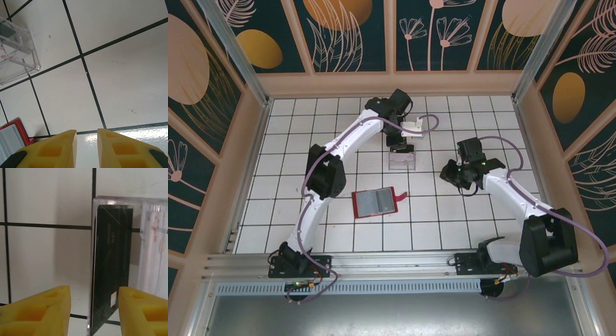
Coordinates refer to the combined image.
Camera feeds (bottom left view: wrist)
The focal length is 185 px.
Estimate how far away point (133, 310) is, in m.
0.067
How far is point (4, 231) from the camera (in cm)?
20.8
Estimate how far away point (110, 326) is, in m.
0.197
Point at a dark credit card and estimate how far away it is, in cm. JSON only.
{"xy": [111, 255], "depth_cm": 13.5}
